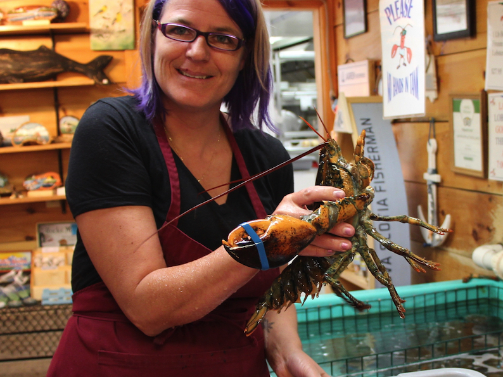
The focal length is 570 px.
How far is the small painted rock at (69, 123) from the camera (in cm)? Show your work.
Endpoints: (59, 123), (78, 123)
Physical size ≈ 12.0 cm
Apparent size = 78 - 59 = 19 px
Depth = focal length * physical size / apparent size = 570 * 12.0 / 19 = 360.0 cm
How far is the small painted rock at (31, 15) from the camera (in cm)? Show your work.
Endpoints: (5, 16), (57, 11)
Physical size ≈ 30.2 cm
Apparent size = sqrt((57 - 5)^2 + (16 - 11)^2) = 52 px
Depth = focal length * physical size / apparent size = 570 * 30.2 / 52 = 331.0 cm
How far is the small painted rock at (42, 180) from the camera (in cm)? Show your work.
Endpoints: (23, 184), (60, 178)
Physical size ≈ 23.1 cm
Apparent size = sqrt((60 - 23)^2 + (184 - 178)^2) = 37 px
Depth = focal length * physical size / apparent size = 570 * 23.1 / 37 = 355.9 cm
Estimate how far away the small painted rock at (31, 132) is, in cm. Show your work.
Endpoints: (11, 139), (50, 137)
Physical size ≈ 22.9 cm
Apparent size = sqrt((50 - 11)^2 + (139 - 137)^2) = 39 px
Depth = focal length * physical size / apparent size = 570 * 22.9 / 39 = 334.7 cm
